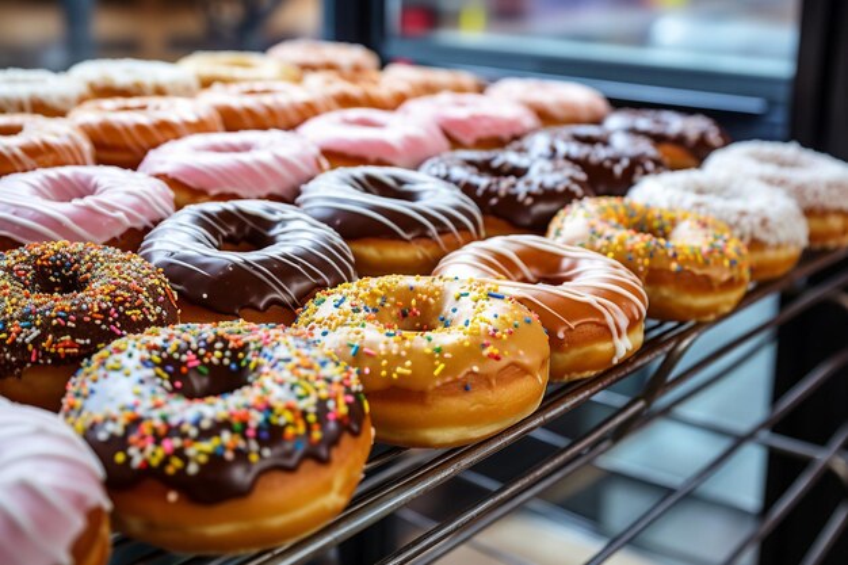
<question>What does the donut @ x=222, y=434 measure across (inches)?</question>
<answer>4.0 in.</answer>
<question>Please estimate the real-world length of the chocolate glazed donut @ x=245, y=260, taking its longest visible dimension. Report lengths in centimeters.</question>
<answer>8.7 cm.</answer>
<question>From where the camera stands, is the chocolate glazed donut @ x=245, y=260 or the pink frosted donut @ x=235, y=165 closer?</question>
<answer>The chocolate glazed donut.</answer>
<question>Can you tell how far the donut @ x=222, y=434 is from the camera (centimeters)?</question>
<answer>44.7 cm.</answer>
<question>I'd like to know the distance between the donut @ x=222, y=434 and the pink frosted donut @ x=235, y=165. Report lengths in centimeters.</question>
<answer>24.2 cm.</answer>
